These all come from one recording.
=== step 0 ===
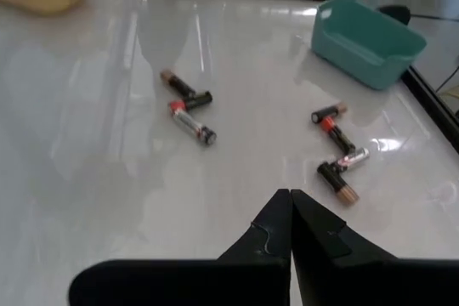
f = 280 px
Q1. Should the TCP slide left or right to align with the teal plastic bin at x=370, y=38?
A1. right

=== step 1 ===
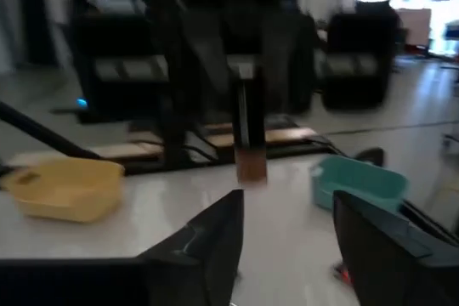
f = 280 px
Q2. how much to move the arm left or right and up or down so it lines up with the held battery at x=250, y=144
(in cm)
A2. left: 1.5, then up: 2.2

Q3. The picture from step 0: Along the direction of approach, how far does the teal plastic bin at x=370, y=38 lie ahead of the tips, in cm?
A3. 38.5

